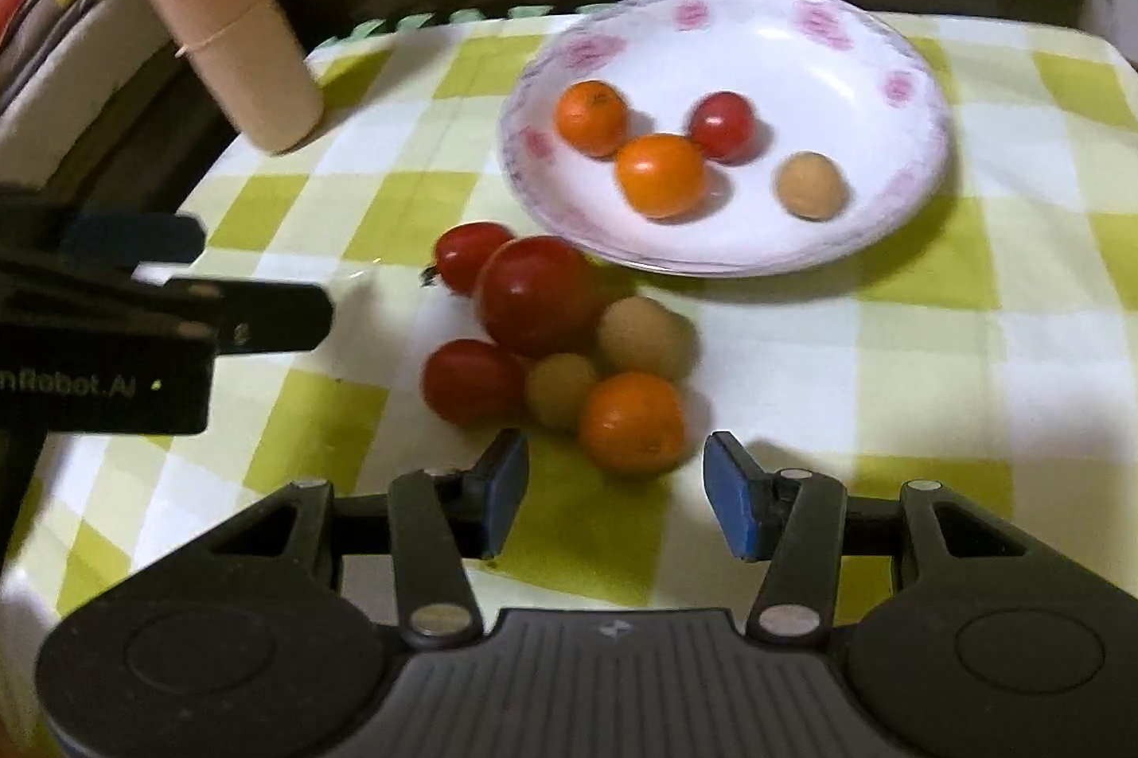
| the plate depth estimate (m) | 0.238 |
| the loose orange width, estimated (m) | 0.031 |
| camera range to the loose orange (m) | 0.162 |
